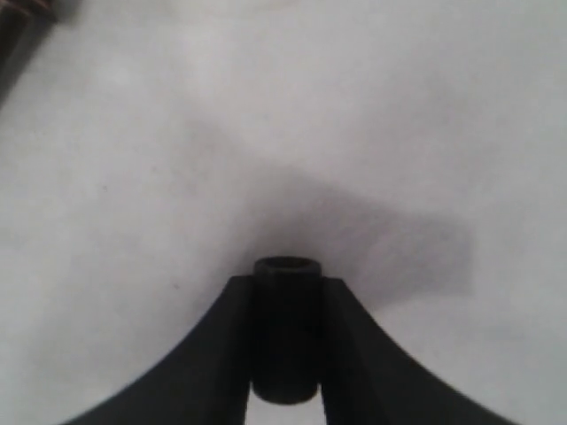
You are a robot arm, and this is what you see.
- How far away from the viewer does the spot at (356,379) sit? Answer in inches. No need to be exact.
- 3 inches.
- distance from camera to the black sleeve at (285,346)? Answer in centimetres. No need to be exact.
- 10 centimetres.
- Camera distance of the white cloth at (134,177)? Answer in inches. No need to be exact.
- 4 inches.
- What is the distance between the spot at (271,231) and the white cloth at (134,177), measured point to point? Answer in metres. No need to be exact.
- 0.04 metres.
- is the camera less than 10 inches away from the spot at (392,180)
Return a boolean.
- True
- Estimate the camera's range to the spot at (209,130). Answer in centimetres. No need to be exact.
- 11 centimetres.
